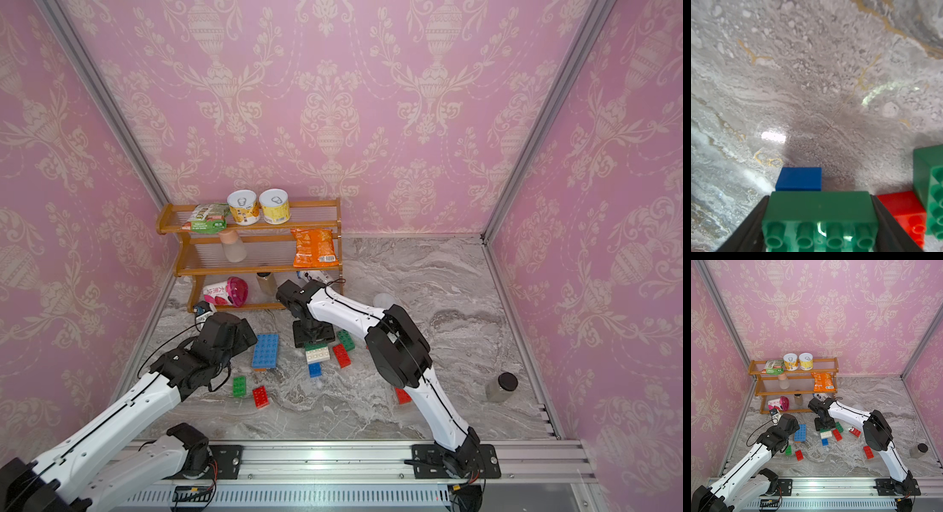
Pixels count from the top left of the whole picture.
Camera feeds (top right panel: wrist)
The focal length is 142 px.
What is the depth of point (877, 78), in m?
0.086
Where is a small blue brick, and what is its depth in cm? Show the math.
Location: (798, 178)
Edges: (778, 179), (821, 179)
Apparent size = 821 - 778 = 43 px
True size ~ 3.1 cm
Depth = focal length * true size / apparent size = 142 * 3.1 / 43 = 10.2 cm
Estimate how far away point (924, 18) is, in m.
0.074
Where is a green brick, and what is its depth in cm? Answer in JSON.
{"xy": [819, 215], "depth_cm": 7.8}
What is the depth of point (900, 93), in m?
0.089
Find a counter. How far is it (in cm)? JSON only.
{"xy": [813, 87], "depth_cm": 8.9}
